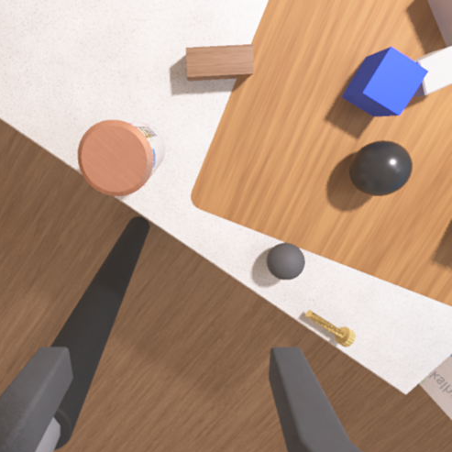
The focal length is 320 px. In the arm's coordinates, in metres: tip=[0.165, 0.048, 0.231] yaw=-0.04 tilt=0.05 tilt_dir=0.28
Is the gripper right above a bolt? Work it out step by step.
Bolt: pixel (341, 333)
Where the gripper would land: (183, 187)
Offset right in the image: about 0.195 m
Offset up in the image: about -0.187 m
Image right, in the arm's axes = (cos(yaw), sin(yaw)) = (cos(-0.04), sin(-0.04)) = (0.999, -0.040)
Image up, in the arm's axes = (-sin(yaw), cos(yaw)) = (0.040, 0.999)
Move = offset right * image right + offset up * image up = 0.195 * (0.999, -0.040) + (-0.187) * (0.040, 0.999) = (0.187, -0.195) m
Target = tip + move = (0.165, 0.048) + (0.187, -0.195) = (0.352, -0.147) m
Length of the move = sqrt(0.187^2 + (-0.195)^2) = 0.270 m
Lined up (within 0.02 m)? 0.270 >= 0.02, so no
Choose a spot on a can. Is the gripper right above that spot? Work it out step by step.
Can: pixel (119, 156)
Where the gripper would land: (183, 187)
Offset right in the image: about -0.040 m
Offset up in the image: about 0.045 m
Image right, in the arm's axes = (cos(yaw), sin(yaw)) = (cos(-0.04), sin(-0.04)) = (0.999, -0.040)
Image up, in the arm's axes = (-sin(yaw), cos(yaw)) = (0.040, 0.999)
Move = offset right * image right + offset up * image up = -0.040 * (0.999, -0.040) + 0.045 * (0.040, 0.999) = (-0.038, 0.047) m
Target = tip + move = (0.165, 0.048) + (-0.038, 0.047) = (0.127, 0.095) m
Length of the move = sqrt((-0.038)^2 + 0.047^2) = 0.060 m
Lined up (within 0.02 m)? 0.060 >= 0.02, so no
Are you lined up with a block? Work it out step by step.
Block: pixel (219, 61)
Where the gripper would land: (183, 187)
Offset right in the image: about 0.038 m
Offset up in the image: about 0.122 m
Image right, in the arm's axes = (cos(yaw), sin(yaw)) = (cos(-0.04), sin(-0.04)) = (0.999, -0.040)
Image up, in the arm's axes = (-sin(yaw), cos(yaw)) = (0.040, 0.999)
Move = offset right * image right + offset up * image up = 0.038 * (0.999, -0.040) + 0.122 * (0.040, 0.999) = (0.043, 0.120) m
Target = tip + move = (0.165, 0.048) + (0.043, 0.120) = (0.208, 0.168) m
Length of the move = sqrt(0.043^2 + 0.120^2) = 0.127 m
Lined up (within 0.02 m)? 0.127 >= 0.02, so no
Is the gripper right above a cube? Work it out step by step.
Cube: pixel (435, 71)
Where the gripper would land: (183, 187)
Offset right in the image: about 0.242 m
Offset up in the image: about 0.110 m
Image right, in the arm's axes = (cos(yaw), sin(yaw)) = (cos(-0.04), sin(-0.04)) = (0.999, -0.040)
Image up, in the arm's axes = (-sin(yaw), cos(yaw)) = (0.040, 0.999)
Move = offset right * image right + offset up * image up = 0.242 * (0.999, -0.040) + 0.110 * (0.040, 0.999) = (0.246, 0.100) m
Target = tip + move = (0.165, 0.048) + (0.246, 0.100) = (0.411, 0.148) m
Length of the move = sqrt(0.246^2 + 0.100^2) = 0.266 m
Lined up (within 0.02 m)? 0.266 >= 0.02, so no
